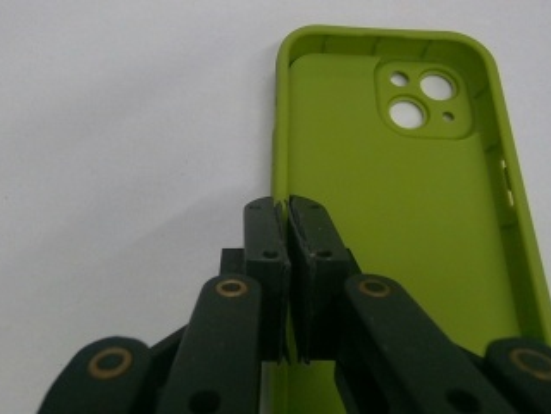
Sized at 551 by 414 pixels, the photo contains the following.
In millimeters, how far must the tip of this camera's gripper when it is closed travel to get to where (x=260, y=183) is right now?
17

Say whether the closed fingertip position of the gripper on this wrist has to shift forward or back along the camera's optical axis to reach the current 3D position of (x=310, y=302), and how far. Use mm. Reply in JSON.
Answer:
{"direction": "back", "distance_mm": 53}

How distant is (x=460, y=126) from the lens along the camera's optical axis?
13.3cm

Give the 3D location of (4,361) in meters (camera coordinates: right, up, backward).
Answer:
(-0.075, -0.043, -0.097)

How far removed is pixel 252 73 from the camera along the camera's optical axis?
0.459 feet

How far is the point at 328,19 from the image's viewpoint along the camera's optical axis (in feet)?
0.500

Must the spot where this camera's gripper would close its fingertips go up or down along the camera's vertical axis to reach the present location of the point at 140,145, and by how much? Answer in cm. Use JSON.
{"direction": "up", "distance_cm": 2.8}

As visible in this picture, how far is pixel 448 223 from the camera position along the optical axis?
0.372 feet

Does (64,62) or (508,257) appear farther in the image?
(64,62)

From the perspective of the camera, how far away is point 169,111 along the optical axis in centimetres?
13.1

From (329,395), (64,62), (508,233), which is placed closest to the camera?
(329,395)

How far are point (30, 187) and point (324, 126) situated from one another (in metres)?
0.099

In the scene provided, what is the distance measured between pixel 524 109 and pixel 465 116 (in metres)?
0.025

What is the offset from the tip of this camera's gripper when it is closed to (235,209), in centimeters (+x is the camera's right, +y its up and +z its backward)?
(-1.3, 0.7, -0.6)

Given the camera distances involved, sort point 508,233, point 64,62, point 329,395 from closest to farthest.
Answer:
point 329,395
point 508,233
point 64,62

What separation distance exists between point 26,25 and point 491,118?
0.584 ft

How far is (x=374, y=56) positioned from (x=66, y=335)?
0.138 m

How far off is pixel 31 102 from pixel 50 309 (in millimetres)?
75

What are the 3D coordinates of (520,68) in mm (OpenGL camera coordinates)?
(93, 53, -151)

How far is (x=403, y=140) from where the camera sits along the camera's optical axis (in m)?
0.127

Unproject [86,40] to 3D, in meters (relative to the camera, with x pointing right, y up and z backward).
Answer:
(-0.074, 0.065, -0.139)

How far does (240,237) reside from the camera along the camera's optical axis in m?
0.116

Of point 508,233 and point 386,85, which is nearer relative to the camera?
point 508,233

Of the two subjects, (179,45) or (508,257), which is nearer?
(508,257)

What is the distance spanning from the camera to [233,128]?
0.130 meters

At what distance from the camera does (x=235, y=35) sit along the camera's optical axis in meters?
0.146

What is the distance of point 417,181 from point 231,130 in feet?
0.207
